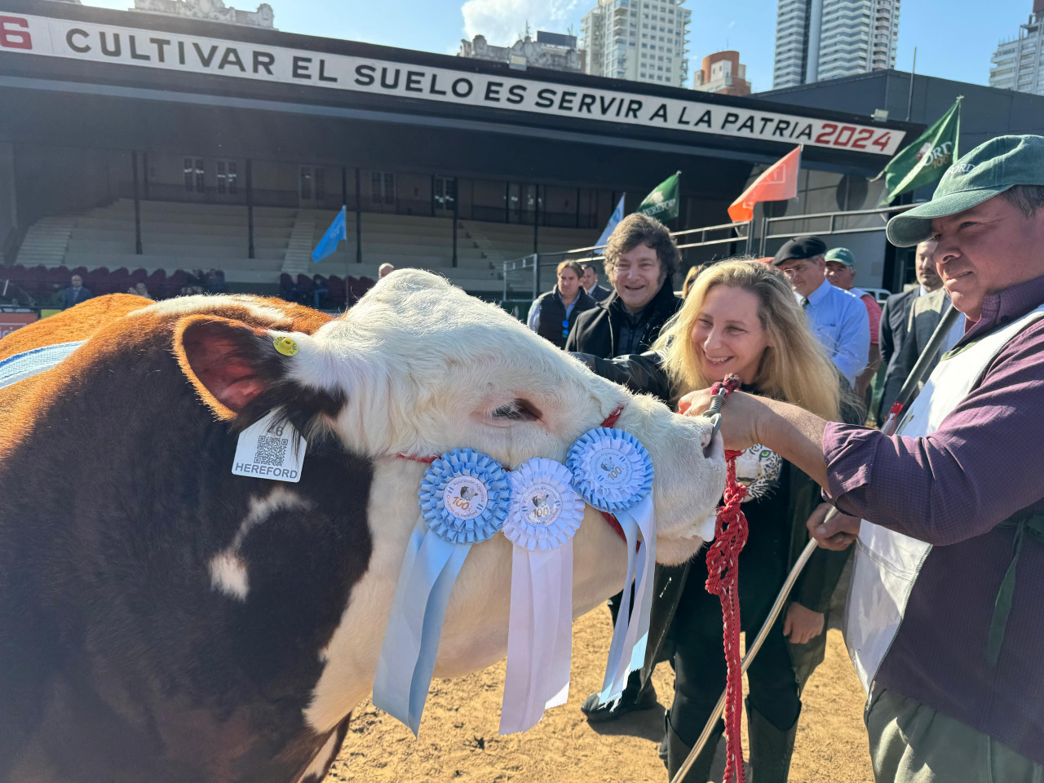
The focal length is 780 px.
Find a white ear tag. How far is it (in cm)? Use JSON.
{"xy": [269, 451], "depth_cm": 120.3}
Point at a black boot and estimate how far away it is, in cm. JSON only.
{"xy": [625, 701], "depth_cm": 261.9}
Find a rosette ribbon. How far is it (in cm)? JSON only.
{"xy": [435, 572], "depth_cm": 125.5}
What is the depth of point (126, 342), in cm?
125.6
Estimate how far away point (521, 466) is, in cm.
132.7
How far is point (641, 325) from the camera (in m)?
2.692
